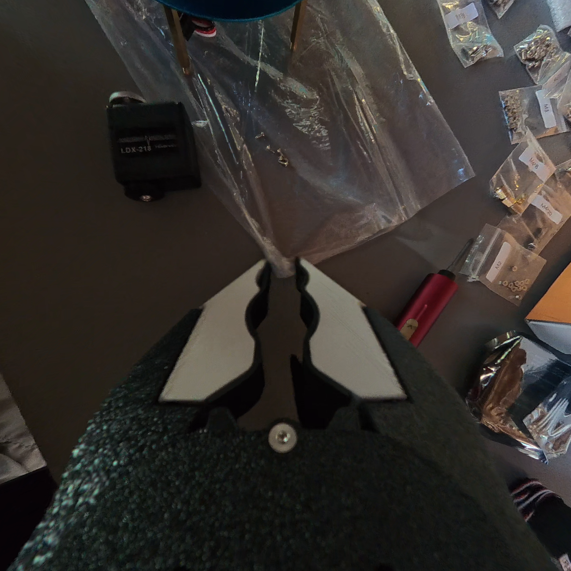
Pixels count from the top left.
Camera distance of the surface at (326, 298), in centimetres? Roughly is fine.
10 cm
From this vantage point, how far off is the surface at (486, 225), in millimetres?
179 mm
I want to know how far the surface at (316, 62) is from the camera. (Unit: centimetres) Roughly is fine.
16 cm
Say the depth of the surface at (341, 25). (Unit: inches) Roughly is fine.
6 in
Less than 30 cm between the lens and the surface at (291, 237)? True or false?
true
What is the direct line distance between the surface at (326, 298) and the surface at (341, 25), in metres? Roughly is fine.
0.19 m
